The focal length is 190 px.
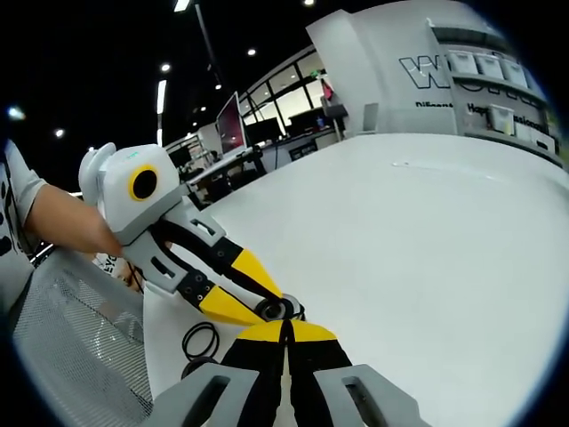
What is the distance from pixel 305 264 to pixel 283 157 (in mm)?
2011

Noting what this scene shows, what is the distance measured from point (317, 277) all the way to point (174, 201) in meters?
0.155

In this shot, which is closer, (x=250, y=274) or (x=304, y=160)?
(x=250, y=274)

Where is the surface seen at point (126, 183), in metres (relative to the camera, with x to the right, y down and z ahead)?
(-0.110, -0.030, 0.093)

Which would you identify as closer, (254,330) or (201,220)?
(254,330)

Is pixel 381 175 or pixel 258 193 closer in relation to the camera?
pixel 381 175

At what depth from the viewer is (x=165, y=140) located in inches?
160.00

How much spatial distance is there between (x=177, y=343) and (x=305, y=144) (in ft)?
7.483

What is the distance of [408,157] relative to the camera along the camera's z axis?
41.7 cm

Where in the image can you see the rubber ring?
(296, 311)

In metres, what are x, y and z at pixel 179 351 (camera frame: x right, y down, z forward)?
(-0.109, 0.128, 0.138)

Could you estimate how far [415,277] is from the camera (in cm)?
13.7

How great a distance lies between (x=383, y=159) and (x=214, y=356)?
0.551 meters

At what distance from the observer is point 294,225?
29.1 centimetres

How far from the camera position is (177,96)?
8.553 feet

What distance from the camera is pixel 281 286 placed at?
0.188 metres

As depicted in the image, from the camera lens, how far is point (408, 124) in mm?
914

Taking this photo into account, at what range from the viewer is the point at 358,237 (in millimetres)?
216
